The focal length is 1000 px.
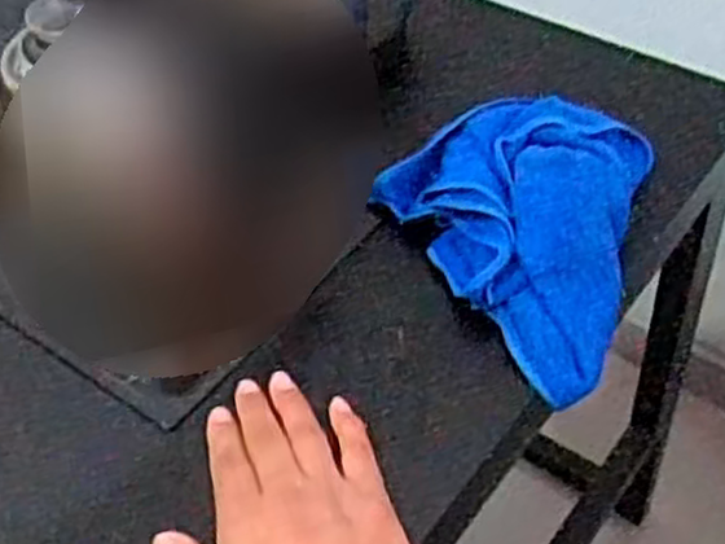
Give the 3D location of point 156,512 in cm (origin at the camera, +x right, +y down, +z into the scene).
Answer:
(-10.1, 11.8, 49.3)

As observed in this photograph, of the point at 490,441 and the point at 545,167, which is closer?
the point at 490,441

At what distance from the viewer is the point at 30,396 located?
555 mm

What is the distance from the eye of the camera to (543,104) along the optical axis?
2.042 feet

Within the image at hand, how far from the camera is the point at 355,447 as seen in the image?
1.621ft

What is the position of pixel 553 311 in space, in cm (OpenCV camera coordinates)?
(10.3, 2.1, 53.7)

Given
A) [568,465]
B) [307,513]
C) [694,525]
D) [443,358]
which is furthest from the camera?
[694,525]

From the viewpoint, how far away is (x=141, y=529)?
19.21 inches

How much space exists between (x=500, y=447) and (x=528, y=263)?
102 millimetres

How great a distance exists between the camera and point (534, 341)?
1.747ft

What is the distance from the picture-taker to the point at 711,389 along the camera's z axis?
1097mm

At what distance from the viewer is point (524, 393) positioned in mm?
522

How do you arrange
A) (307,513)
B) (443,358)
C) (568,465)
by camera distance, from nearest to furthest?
1. (307,513)
2. (443,358)
3. (568,465)

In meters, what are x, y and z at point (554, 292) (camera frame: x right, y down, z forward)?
(0.105, 0.011, 0.540)

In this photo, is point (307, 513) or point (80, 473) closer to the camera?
point (307, 513)

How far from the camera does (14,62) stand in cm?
52.1

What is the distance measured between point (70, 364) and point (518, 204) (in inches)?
10.57

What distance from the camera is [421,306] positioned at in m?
0.57

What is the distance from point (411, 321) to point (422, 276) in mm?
30

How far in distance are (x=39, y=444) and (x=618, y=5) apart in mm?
681

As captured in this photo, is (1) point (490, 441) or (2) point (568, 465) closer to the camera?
(1) point (490, 441)

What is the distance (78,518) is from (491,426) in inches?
8.42
